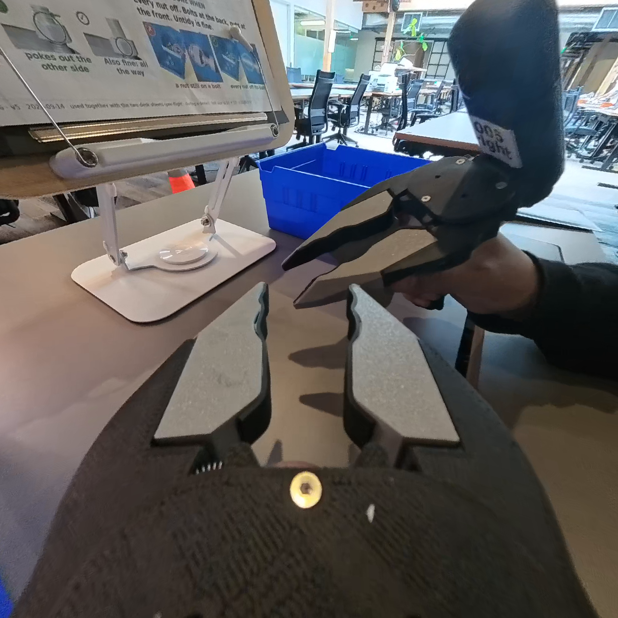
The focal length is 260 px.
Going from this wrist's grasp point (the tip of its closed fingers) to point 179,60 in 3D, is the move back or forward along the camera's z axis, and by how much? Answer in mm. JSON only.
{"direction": "forward", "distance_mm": 70}

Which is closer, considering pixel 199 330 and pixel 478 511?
pixel 478 511

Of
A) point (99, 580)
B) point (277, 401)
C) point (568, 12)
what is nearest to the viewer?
point (99, 580)

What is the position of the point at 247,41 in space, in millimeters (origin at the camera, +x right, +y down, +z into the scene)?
(-63, -271, 263)

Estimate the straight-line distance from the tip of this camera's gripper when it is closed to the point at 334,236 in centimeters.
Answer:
6.9

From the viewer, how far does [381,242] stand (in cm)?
17.6

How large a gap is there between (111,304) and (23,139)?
0.162 meters

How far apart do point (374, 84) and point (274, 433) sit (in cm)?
626.9

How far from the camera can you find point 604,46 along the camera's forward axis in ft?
15.534

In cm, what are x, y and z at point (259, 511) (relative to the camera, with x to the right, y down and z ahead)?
(-0.9, 3.7, 4.7)

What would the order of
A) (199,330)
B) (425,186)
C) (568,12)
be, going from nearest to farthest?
(425,186), (199,330), (568,12)

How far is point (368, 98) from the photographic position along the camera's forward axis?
461.3 cm

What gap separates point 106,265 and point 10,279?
9.9cm

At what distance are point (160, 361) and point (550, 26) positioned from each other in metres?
0.310

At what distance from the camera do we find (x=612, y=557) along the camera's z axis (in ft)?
0.497

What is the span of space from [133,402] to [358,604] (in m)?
0.066

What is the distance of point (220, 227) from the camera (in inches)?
16.89

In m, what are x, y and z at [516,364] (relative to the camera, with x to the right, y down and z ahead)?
(0.203, 0.054, 0.254)

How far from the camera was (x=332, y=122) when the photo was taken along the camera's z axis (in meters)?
4.083

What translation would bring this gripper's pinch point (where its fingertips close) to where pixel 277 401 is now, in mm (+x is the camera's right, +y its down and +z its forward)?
(-25, 91, 59)

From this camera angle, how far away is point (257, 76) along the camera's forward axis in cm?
28.6

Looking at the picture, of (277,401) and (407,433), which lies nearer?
(407,433)

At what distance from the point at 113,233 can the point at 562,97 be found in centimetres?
35.9

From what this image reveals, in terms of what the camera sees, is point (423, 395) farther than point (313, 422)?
No

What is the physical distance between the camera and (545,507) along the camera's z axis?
0.051 meters

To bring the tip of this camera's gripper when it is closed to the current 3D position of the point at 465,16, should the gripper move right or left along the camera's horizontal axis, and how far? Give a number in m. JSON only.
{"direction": "right", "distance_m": 0.071}

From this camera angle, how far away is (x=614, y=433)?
0.207 m
